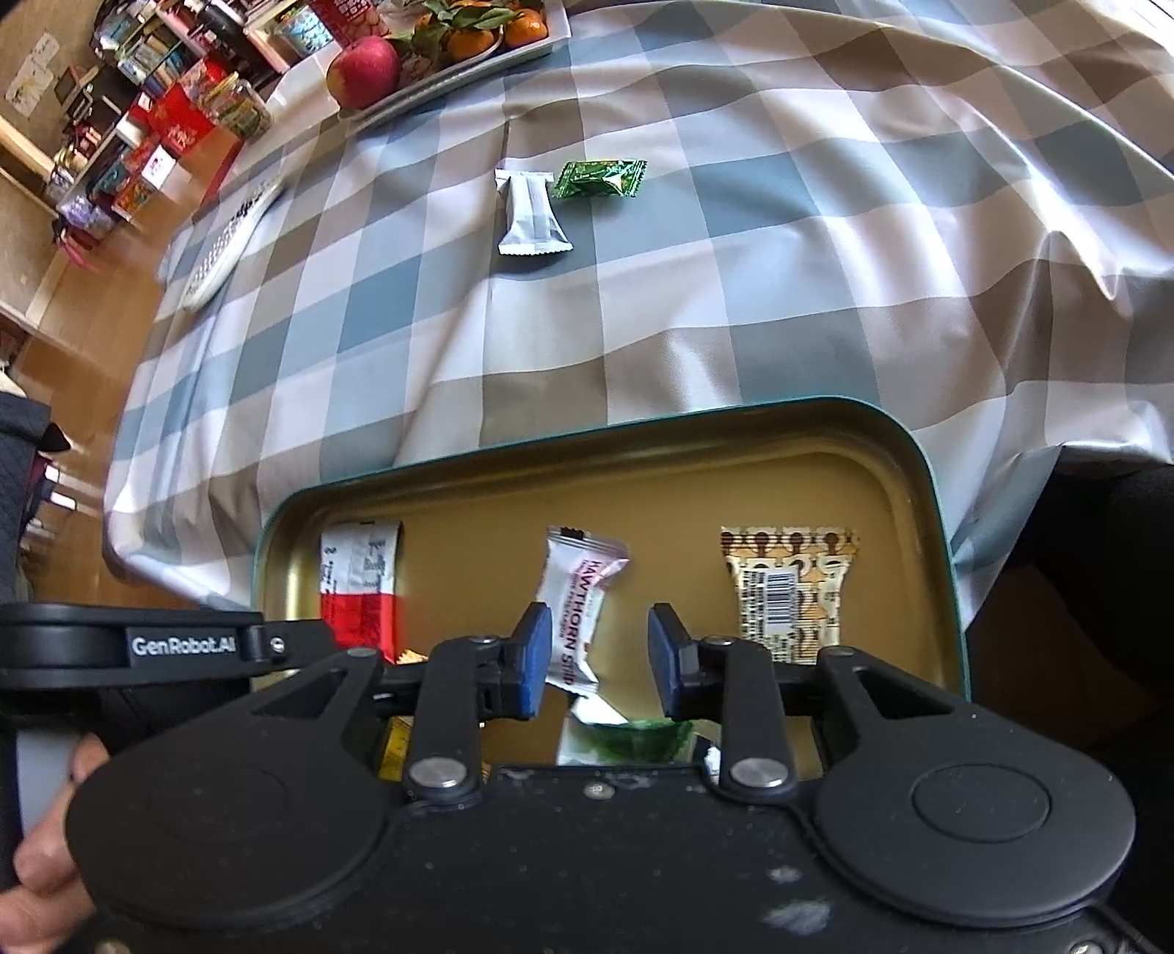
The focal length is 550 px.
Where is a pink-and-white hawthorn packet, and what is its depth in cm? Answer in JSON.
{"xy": [580, 596], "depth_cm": 20.5}
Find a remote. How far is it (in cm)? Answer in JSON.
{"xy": [231, 246], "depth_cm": 42.1}
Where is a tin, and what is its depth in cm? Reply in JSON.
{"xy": [591, 441], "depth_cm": 21.2}
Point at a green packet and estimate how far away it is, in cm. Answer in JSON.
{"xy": [632, 736], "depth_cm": 17.5}
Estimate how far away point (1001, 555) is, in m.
0.190
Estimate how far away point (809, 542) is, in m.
0.191
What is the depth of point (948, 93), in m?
0.252
